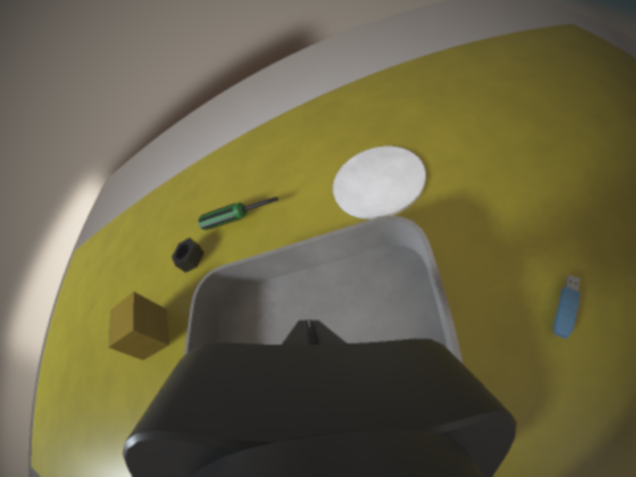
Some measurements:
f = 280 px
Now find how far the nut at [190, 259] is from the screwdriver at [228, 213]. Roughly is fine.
About 0.08 meters, straight-line.

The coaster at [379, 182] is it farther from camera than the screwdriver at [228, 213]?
No

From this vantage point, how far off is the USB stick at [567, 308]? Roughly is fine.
0.15 meters or so.

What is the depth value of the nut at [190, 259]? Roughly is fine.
0.33 meters from the camera.

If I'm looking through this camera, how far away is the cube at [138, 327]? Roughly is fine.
Roughly 0.25 meters from the viewpoint.

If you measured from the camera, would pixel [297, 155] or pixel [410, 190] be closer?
That's pixel [410, 190].

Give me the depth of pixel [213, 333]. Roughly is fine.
The depth is 0.26 meters.

